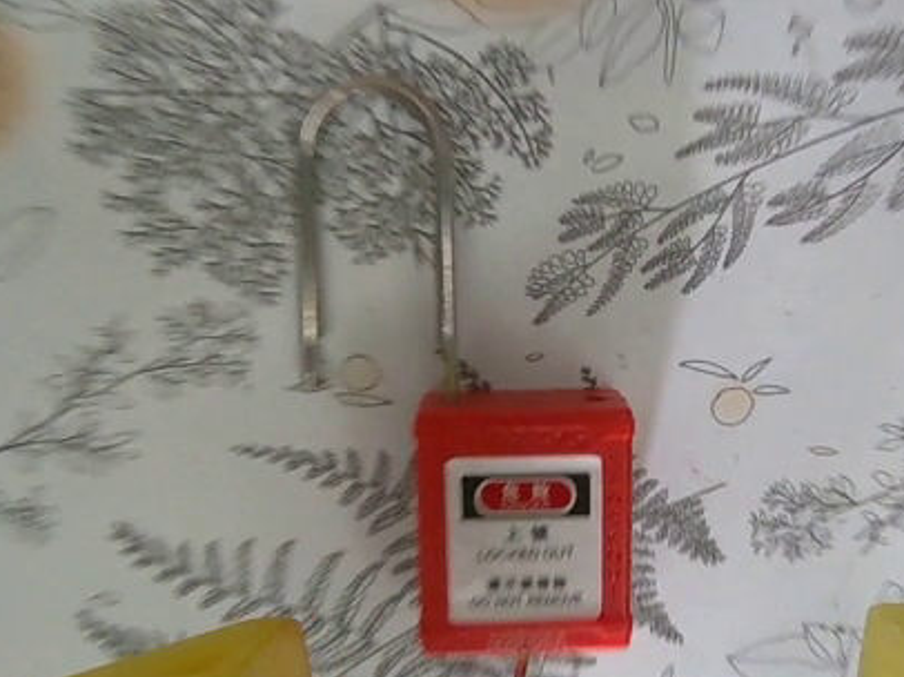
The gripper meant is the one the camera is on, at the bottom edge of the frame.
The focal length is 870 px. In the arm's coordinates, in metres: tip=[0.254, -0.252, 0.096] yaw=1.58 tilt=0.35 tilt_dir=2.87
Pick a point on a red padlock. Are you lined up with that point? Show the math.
Red padlock: at (522, 519)
Going straight down, the gripper lands at: (547, 496)
Offset right in the image ≈ -0.004 m
Offset up in the image ≈ -0.004 m
Image right, in the arm's axes = (cos(yaw), sin(yaw)) = (cos(1.58), sin(1.58)) = (-0.009, 1.000)
Image up, in the arm's axes = (-sin(yaw), cos(yaw)) = (-1.000, -0.009)
Move = offset right × image right + offset up × image up = -0.004 × (-0.009, 1.000) + (-0.004) × (-1.000, -0.009) = (0.004, -0.004) m
Target = tip + move = (0.254, -0.252) + (0.004, -0.004) = (0.258, -0.256) m
Length of the move = √(0.004² + (-0.004)²) = 0.006 m
Lined up (within 0.02 m)? 0.006 < 0.02, so yes
